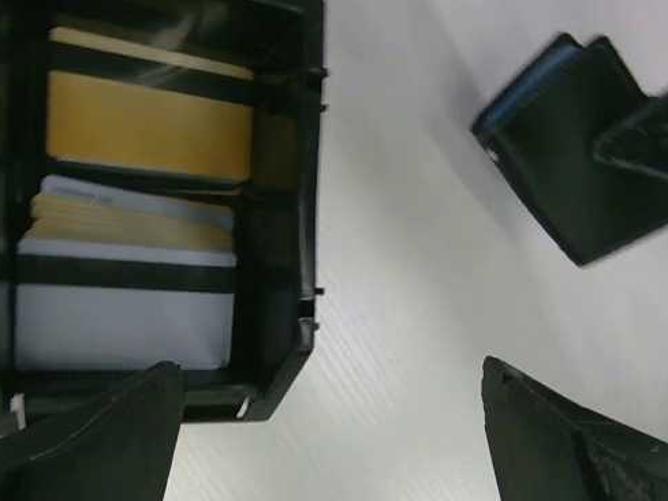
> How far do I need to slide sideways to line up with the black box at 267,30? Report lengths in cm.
left 3
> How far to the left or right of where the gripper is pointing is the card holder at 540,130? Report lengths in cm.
right 11
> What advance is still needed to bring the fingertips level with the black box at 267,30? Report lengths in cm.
15
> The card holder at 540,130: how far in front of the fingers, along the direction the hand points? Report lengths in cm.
17
